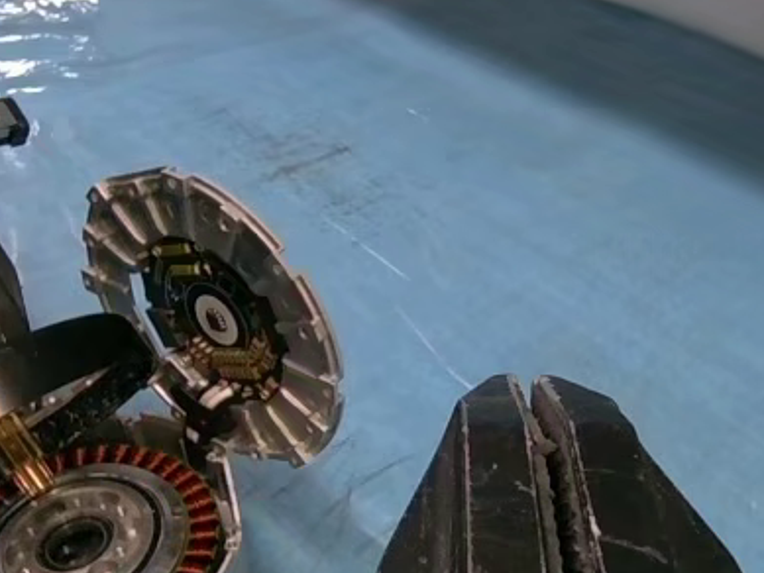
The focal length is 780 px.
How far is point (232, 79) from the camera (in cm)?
53.2
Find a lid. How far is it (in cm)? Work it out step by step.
Position in the image: (185, 263)
Endpoints: (125, 178), (313, 456)
Apparent size = sqrt((313 - 125)^2 + (456 - 178)^2) = 336 px
True size: about 8.7 cm
Distance = focal length * true size / apparent size = 780 * 8.7 / 336 = 20.2 cm
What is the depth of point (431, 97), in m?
0.53
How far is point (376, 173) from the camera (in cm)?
44.5
